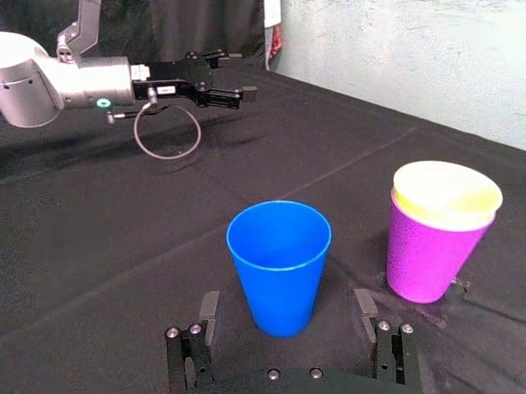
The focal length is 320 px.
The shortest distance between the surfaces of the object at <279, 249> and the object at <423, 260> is 4.7cm.
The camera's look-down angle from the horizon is 35 degrees.
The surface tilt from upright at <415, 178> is 79 degrees.
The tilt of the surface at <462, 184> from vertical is 67 degrees.
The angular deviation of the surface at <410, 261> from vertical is 7 degrees.
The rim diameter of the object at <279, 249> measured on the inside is 6.1cm.
